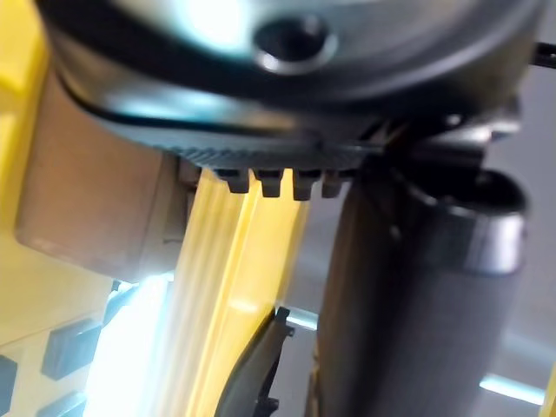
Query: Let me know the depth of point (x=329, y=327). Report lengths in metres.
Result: 0.07 metres
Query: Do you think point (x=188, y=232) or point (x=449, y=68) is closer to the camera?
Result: point (x=449, y=68)
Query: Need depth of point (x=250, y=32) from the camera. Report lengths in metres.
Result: 0.04 metres
